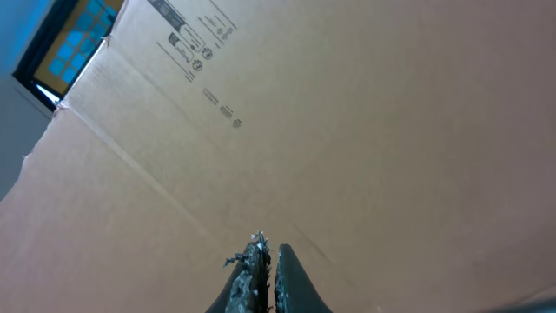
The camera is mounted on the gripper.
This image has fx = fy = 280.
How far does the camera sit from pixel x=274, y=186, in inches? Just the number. 18.5
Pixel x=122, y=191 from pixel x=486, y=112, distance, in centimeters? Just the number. 60.8
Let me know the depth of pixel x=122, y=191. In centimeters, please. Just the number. 52.6
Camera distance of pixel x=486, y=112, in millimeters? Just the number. 385
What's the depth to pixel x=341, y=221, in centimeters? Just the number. 46.5
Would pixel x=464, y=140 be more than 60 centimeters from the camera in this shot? No.
